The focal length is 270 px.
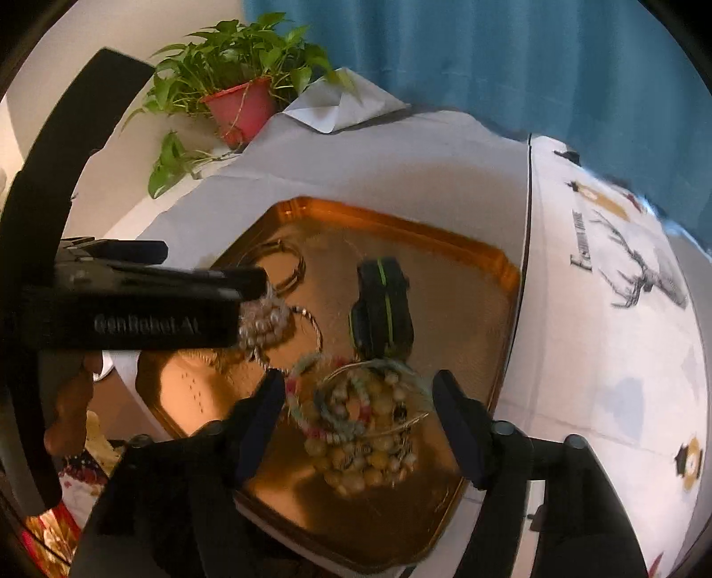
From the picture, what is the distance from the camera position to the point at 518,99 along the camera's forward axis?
33.4 centimetres

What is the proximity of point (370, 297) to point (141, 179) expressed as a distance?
602mm

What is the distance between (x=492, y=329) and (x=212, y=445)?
186 millimetres

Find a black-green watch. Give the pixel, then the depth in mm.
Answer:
(382, 306), 135 mm

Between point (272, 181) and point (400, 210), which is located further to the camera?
point (272, 181)

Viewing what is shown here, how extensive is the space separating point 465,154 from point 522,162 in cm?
10.4

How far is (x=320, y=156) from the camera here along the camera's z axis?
0.39m

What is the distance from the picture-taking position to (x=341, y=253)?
0.799 feet

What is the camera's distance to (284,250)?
253mm

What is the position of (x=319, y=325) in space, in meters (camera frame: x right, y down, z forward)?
(-0.027, 0.018, 0.200)

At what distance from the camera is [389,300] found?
0.437 ft

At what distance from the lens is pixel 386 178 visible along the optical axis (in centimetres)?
32.2

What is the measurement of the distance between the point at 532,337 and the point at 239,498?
0.23 m

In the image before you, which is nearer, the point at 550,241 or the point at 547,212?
the point at 550,241

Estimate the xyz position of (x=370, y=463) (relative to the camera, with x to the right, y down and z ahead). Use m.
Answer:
(0.007, 0.088, 0.130)

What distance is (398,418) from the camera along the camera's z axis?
14.7 centimetres

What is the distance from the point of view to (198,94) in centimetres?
34.8
